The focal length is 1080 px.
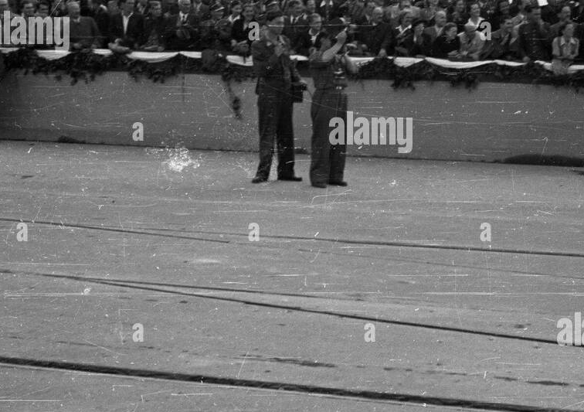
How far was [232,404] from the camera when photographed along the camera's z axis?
4.59m

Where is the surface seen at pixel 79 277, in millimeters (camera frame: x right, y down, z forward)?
(-1384, 462, 7187)

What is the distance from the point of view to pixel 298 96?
12788 mm

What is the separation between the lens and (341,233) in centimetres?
904

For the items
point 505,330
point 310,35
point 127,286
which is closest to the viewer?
point 505,330

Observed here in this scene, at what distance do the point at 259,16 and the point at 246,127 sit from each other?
2.15 m

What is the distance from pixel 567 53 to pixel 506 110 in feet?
4.07

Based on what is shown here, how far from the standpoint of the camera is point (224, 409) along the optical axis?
4.53 meters

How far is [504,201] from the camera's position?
11.3 m

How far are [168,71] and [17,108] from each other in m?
2.71

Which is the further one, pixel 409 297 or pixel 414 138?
pixel 414 138

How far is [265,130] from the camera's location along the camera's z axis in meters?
12.7

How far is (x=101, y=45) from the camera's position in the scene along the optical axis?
1777cm

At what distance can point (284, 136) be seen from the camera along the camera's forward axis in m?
13.1

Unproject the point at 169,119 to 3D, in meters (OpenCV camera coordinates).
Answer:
(-1.97, -1.40, 17.53)

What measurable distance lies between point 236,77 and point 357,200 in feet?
20.7

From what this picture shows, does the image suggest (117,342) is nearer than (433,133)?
Yes

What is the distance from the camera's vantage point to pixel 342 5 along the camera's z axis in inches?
643

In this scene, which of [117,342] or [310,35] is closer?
[117,342]

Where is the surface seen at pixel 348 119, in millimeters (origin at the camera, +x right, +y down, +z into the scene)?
(742, -1147, 14273)

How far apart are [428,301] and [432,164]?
8.98 m

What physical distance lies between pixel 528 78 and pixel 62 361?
457 inches

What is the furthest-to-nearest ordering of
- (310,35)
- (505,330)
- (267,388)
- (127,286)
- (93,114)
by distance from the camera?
(93,114) → (310,35) → (127,286) → (505,330) → (267,388)
